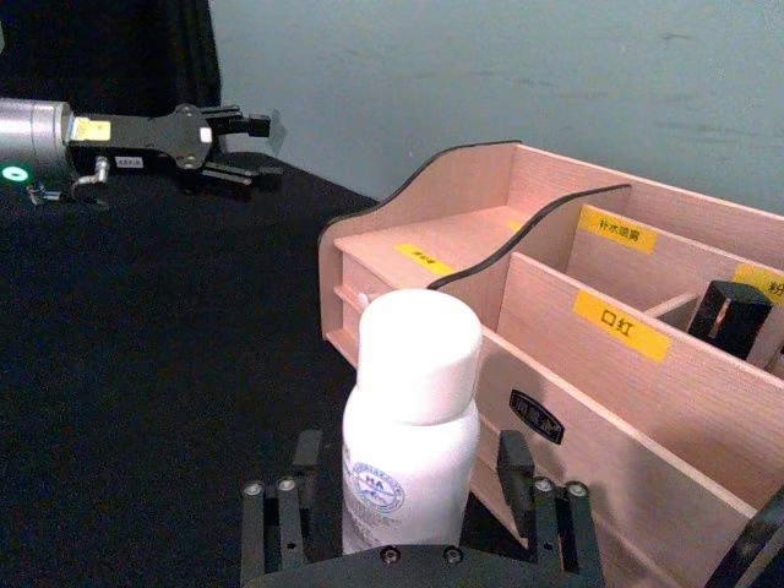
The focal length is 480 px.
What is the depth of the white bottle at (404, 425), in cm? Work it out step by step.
True size ≈ 4.1 cm
Edge pixels: (343, 424), (479, 427)
Size in pixels = √((479 − 343)² + (427 − 424)²) = 136 px
Depth = focal length × true size / size in pixels = 480 × 4.1 / 136 = 14.5 cm
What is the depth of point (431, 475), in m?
0.138
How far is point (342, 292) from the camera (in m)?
0.349
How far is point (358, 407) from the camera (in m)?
0.144
